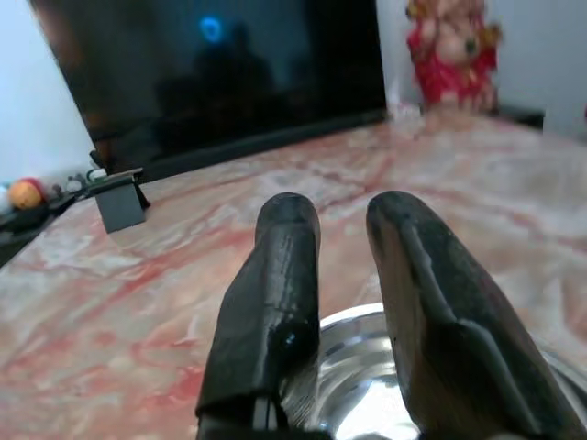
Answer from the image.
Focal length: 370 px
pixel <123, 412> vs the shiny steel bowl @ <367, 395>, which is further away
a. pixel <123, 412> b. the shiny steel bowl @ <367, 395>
a

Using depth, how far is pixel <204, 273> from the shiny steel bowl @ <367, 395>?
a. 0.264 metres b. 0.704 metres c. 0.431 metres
a

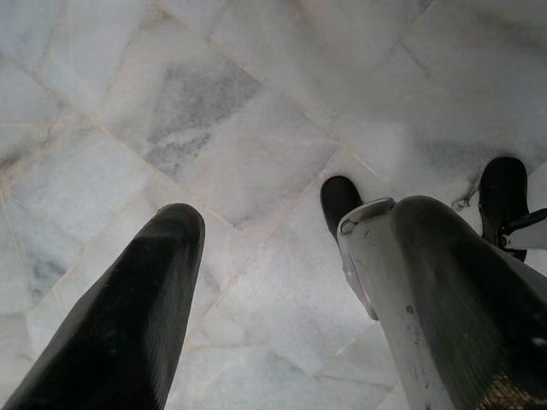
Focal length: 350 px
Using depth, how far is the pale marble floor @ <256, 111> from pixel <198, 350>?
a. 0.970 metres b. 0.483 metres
b

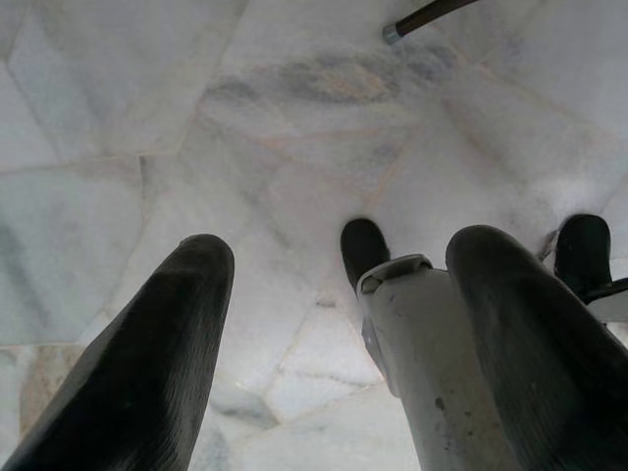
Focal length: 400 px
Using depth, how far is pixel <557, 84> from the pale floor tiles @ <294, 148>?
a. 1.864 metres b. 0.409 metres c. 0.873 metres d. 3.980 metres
b

